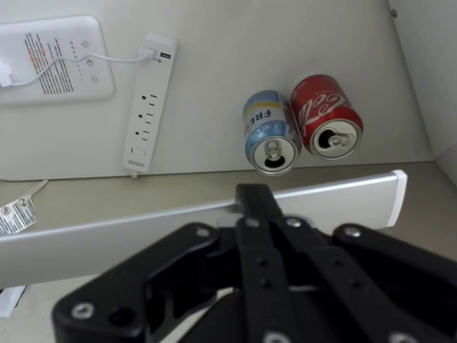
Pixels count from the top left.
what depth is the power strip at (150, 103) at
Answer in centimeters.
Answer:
49.1 cm
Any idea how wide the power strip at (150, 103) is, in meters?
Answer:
0.044 m
